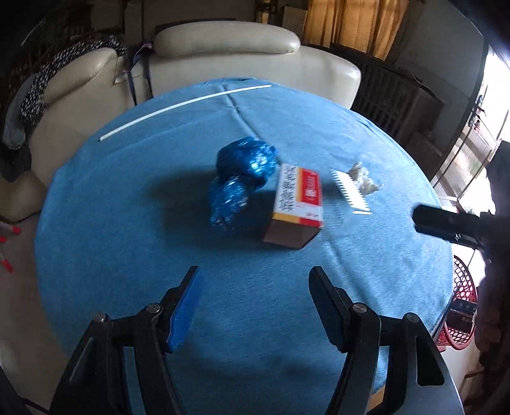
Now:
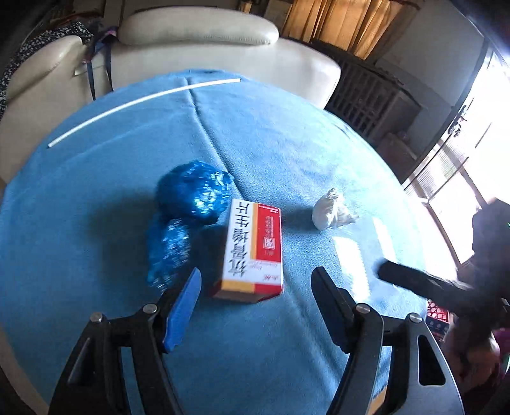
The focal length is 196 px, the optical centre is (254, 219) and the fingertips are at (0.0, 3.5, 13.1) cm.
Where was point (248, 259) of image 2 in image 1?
[294, 201]
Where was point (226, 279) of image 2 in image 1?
[277, 212]
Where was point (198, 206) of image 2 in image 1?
[252, 166]
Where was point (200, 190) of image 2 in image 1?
[253, 155]
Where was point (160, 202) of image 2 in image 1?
[219, 166]
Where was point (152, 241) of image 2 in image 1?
[214, 193]
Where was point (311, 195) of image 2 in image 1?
[341, 171]
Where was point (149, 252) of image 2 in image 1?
[210, 202]
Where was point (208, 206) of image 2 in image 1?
[260, 167]
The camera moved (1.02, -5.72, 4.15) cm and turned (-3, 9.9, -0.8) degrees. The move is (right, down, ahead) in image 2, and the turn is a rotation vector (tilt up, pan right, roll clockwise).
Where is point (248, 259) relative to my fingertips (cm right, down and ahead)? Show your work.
Match in image 1: (294, 201)
Lens distortion: small
Without the rotation = (294, 201) rotated by (3, -9.9, 0.8) degrees = (260, 191)
Disparity in y = 191 - 259 = -68 px
Pixels from centre = 191 - 219 = -28 px
Depth = (focal length * move down - pixels from centre * move ahead) / disparity = (196 * (-5.72) - (-28) * 4.15) / (-68) = (-1121.12 - (-116.2)) / (-68) = -1004.92 / (-68) = 14.8 cm
Right of the camera = (x - centre x) * depth / focal length = (248 - 254) * 14.8 / 196 = -0.5 cm
Down from the camera = (y - centre y) * depth / focal length = (259 - 219) * 14.8 / 196 = 3.0 cm
Offset = (right, down, depth) - fingertips = (-0.5, 3.0, 14.8) - (0.0, 3.5, 13.1) = (-0.5, -0.5, 1.7) cm
Would the fingertips close on that exact spot? no
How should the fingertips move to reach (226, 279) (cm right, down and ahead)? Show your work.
Match in image 1: (277, 212)
Lens distortion: small
Without the rotation = (277, 212) rotated by (3, -9.9, 0.8) degrees = (243, 202)
Disparity in y = 202 - 279 = -77 px
Pixels from centre = 202 - 219 = -17 px
Depth = (focal length * move down - pixels from centre * move ahead) / disparity = (196 * (-5.72) - (-17) * 4.15) / (-77) = (-1121.12 - (-70.55)) / (-77) = -1050.57 / (-77) = 13.6 cm
Right of the camera: about -2.0 cm
Down from the camera: about 4.4 cm
Offset = (right, down, depth) - fingertips = (-2.0, 4.4, 13.6) - (0.0, 3.5, 13.1) = (-2.0, 0.9, 0.5) cm
Would the fingertips close on that exact spot? maybe
